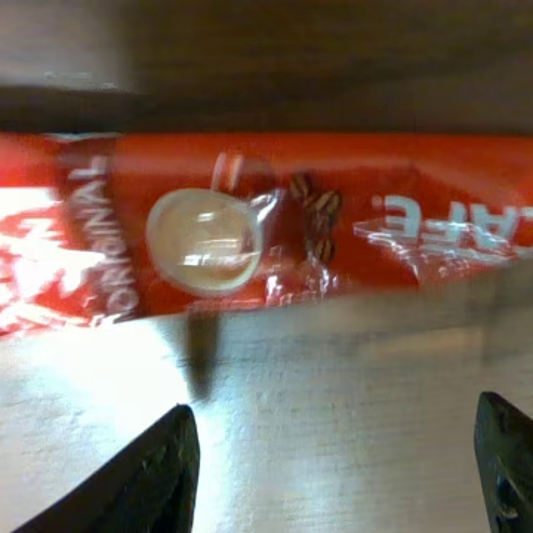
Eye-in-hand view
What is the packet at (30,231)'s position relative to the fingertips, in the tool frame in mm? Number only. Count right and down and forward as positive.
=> (-42, -47, -7)
